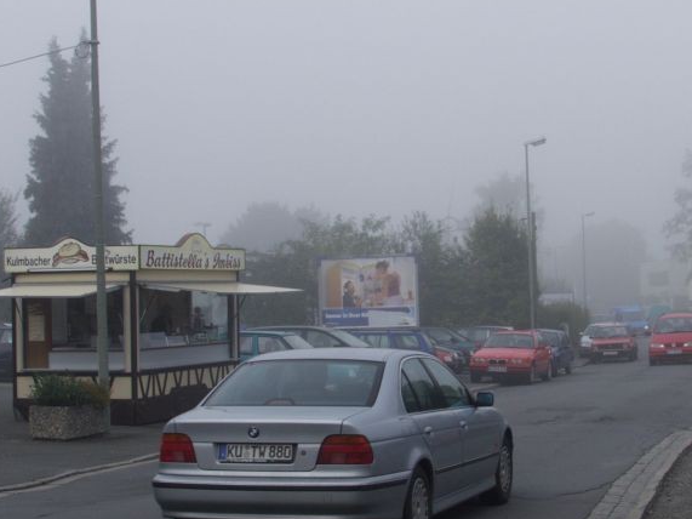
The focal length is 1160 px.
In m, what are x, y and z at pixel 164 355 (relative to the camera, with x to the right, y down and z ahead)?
(-3.39, 1.80, 21.80)

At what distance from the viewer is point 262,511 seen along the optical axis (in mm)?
7989

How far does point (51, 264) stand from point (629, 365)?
2741cm

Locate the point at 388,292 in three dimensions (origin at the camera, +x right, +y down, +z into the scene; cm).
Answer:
(155, 122, 4227)

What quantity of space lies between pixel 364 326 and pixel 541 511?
31.5 m

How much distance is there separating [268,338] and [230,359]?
189 centimetres

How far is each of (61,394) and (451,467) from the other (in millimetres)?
10481

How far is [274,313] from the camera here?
5216 centimetres

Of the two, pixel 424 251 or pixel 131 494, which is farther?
pixel 424 251

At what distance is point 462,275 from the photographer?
177ft

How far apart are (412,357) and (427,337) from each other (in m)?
26.3

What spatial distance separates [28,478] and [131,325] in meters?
6.75

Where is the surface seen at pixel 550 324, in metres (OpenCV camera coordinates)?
(10.40, 3.29, 58.44)

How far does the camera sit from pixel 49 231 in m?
64.5

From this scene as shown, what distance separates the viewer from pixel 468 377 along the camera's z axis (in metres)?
38.1

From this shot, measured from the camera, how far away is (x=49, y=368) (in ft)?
70.6

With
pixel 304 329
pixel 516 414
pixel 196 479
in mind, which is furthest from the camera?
pixel 304 329

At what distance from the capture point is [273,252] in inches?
2209

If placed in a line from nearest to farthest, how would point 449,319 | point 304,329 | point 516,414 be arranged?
point 516,414 → point 304,329 → point 449,319

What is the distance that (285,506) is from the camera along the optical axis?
7936 mm

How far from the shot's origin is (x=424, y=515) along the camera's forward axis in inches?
344

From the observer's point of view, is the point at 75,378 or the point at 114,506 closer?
the point at 114,506

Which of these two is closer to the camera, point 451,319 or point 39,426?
point 39,426
